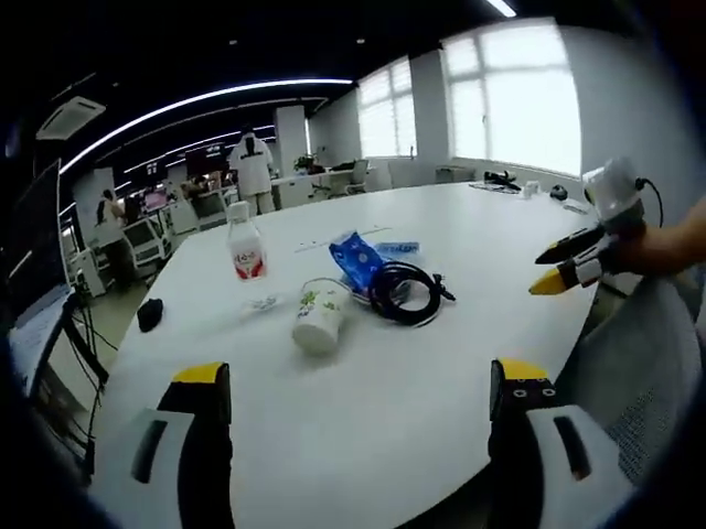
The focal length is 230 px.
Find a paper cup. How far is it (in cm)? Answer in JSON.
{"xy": [324, 298], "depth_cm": 27.9}
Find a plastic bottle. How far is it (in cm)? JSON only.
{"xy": [246, 248], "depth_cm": 30.9}
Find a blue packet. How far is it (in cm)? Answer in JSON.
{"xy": [351, 252], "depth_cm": 39.1}
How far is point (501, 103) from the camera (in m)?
1.758
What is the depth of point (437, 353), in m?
0.252
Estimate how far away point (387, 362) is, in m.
0.250
